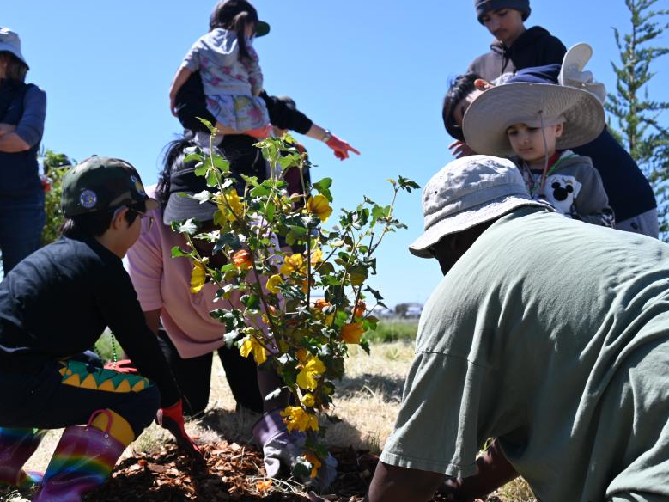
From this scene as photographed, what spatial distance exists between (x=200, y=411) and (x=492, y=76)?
254 cm

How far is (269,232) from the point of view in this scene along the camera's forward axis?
8.55 ft

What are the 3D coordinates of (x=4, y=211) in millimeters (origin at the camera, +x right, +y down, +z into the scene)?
(-2182, -264, 5017)

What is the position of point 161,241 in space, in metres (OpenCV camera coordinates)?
(-0.92, -0.05, 4.04)

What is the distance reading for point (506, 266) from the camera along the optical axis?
1.88 metres

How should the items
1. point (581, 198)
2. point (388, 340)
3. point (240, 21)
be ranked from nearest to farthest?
1. point (581, 198)
2. point (240, 21)
3. point (388, 340)

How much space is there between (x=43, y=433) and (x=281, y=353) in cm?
134

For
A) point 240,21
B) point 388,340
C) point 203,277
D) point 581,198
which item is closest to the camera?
point 203,277

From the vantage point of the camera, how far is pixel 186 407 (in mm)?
4264

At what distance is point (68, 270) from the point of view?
9.26ft

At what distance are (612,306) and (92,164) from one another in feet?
6.71

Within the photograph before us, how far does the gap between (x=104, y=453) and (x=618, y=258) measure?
6.22ft

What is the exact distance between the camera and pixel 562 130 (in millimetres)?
3600

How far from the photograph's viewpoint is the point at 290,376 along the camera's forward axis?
8.54 feet

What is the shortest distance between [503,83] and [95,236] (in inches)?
73.6

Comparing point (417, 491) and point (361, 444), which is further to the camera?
point (361, 444)

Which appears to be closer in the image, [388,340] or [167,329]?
[167,329]

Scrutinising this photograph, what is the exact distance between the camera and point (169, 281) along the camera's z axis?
406 centimetres

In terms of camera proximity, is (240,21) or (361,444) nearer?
(361,444)

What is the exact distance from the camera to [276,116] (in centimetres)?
478

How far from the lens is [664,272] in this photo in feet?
6.02

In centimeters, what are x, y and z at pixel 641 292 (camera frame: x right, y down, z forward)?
(70, 10, 177)

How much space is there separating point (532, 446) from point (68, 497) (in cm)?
164
